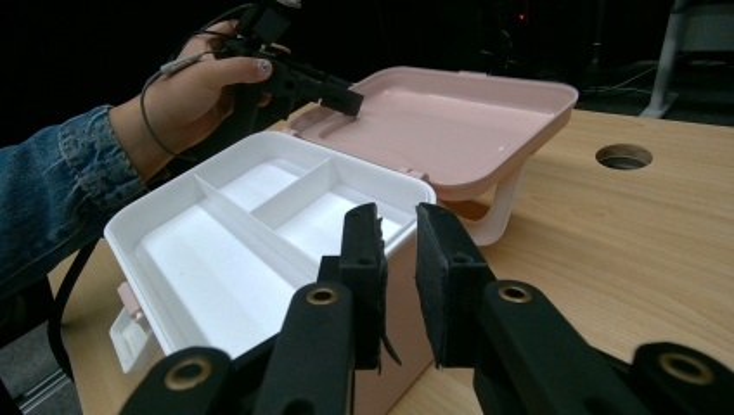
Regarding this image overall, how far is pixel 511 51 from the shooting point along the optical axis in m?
1.91

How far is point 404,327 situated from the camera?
0.23 m

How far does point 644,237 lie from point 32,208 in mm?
507

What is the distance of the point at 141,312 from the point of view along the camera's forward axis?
0.664 ft

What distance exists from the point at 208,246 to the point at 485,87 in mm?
280

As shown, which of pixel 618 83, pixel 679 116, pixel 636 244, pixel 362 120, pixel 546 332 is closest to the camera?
pixel 546 332

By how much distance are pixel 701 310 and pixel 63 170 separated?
0.49 m

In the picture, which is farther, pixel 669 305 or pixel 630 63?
pixel 630 63

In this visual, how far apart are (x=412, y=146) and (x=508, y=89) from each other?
10.2 centimetres

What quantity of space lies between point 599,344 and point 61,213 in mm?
430

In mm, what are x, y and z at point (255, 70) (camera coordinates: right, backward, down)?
(-99, -334, -122)

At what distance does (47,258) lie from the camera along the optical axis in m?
0.33

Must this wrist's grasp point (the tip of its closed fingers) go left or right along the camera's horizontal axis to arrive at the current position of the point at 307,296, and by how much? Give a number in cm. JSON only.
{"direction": "left", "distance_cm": 2.0}

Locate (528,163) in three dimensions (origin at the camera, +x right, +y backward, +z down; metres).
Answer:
(0.184, -0.426, -0.050)

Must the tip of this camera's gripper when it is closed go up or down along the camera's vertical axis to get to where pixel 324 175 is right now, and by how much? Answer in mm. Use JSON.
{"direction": "up", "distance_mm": 30}

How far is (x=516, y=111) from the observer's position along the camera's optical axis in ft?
1.10

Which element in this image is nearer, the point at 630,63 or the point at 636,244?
the point at 636,244

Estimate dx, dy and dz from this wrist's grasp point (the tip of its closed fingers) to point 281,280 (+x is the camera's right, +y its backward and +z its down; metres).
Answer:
(-0.060, -0.115, 0.038)

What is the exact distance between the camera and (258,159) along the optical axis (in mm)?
348

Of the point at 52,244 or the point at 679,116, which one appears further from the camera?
the point at 679,116

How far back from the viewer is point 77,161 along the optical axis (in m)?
0.31

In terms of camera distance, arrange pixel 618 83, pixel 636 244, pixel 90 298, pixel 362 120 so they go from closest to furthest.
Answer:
pixel 636 244 → pixel 362 120 → pixel 90 298 → pixel 618 83

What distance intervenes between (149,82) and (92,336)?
0.27 m

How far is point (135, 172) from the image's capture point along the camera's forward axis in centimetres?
33.5

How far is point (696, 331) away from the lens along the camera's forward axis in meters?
0.25

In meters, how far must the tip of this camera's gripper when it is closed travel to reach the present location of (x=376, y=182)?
0.14

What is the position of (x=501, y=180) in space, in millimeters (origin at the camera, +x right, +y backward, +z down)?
(100, -279, -20)
